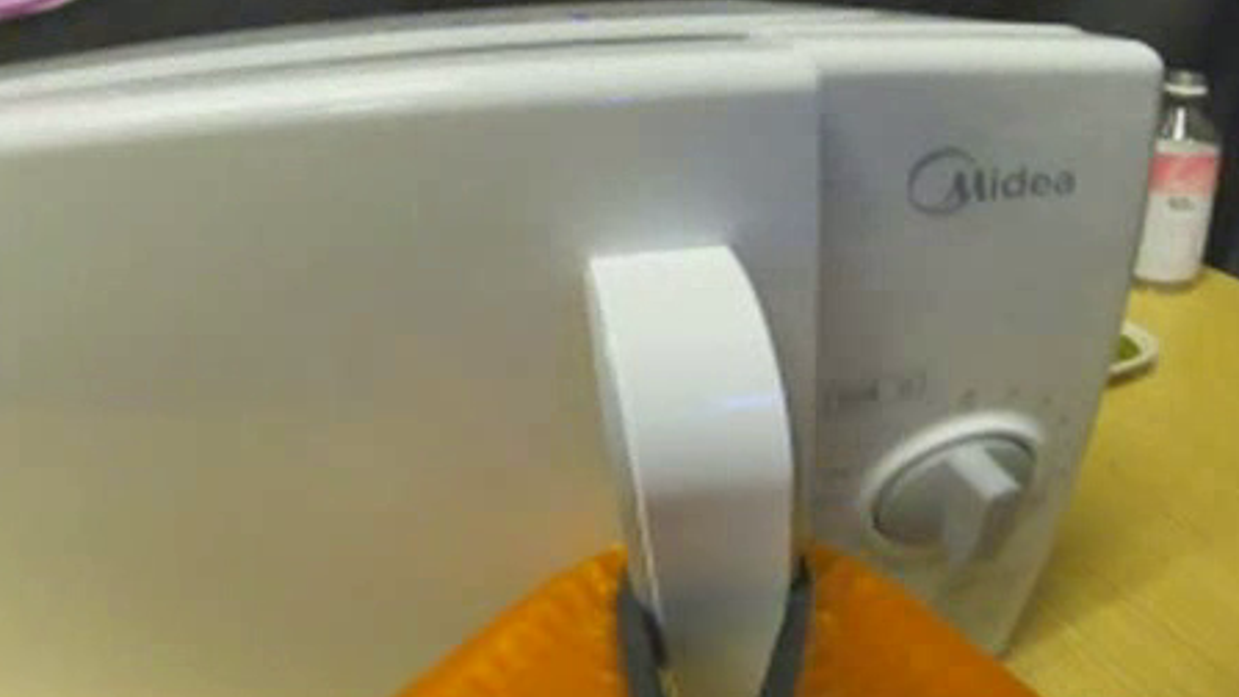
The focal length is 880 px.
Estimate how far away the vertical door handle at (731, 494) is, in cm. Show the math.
True size ≈ 2.2 cm
Endpoints: (625, 511), (795, 484)
Size in pixels = √((795 - 625)² + (511 - 484)²) = 172 px
Distance from the camera = focal length × true size / size in pixels = 880 × 2.2 / 172 = 11.3 cm
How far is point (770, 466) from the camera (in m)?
0.110
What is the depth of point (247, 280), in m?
0.115
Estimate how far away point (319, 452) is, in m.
0.129
